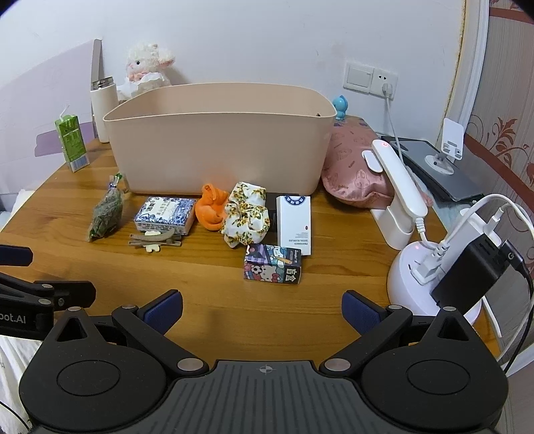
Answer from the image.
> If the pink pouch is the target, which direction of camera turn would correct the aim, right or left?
Right.
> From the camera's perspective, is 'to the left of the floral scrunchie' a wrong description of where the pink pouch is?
Yes.
